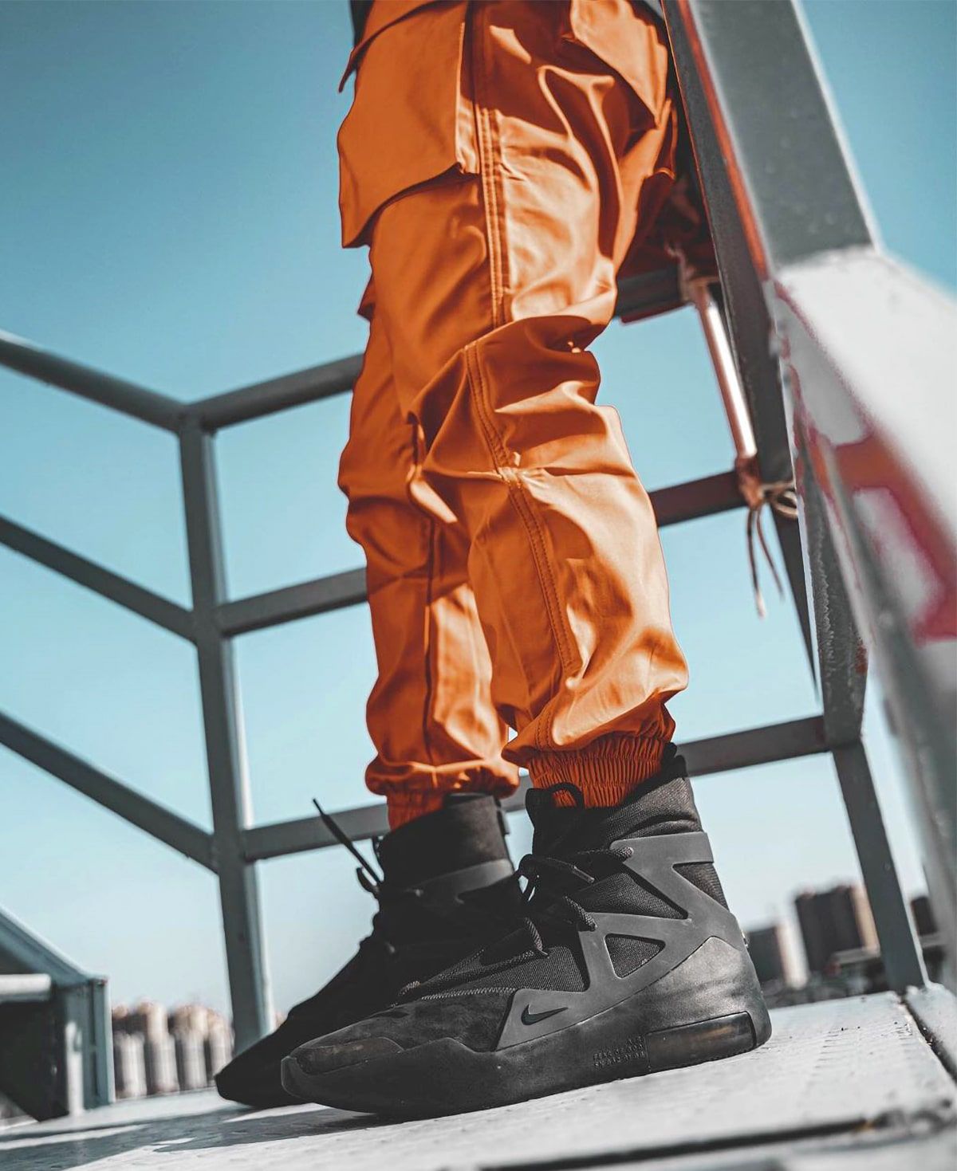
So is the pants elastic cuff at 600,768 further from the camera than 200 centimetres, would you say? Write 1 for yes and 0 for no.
0
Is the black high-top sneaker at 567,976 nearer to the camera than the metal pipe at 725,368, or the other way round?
The black high-top sneaker is nearer.
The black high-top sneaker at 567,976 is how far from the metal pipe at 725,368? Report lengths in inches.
I get 32.1 inches.
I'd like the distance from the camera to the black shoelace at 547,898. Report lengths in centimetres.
It's roughly 97.9 centimetres from the lens.
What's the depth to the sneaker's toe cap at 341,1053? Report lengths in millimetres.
Close to 919 millimetres.
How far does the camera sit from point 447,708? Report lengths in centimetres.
It's about 132.3 centimetres away.
